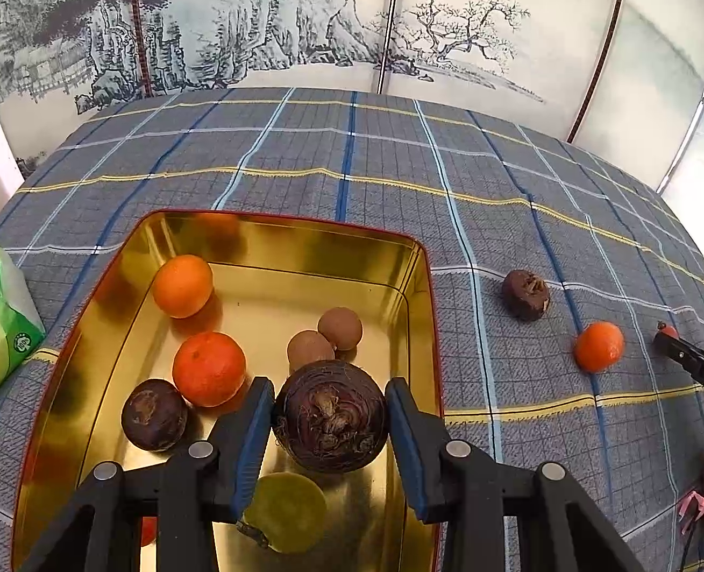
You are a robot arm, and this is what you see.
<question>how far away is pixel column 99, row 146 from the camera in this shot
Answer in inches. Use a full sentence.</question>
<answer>Pixel column 99, row 146 sits 13.2 inches from the camera.</answer>
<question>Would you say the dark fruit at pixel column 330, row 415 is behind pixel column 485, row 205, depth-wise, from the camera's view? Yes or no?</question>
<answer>No.</answer>
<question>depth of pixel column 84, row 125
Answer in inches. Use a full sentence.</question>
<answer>The camera depth at pixel column 84, row 125 is 15.4 inches.</answer>
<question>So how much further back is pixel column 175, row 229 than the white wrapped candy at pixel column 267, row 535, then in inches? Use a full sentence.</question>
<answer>This photo doesn't show any white wrapped candy.</answer>
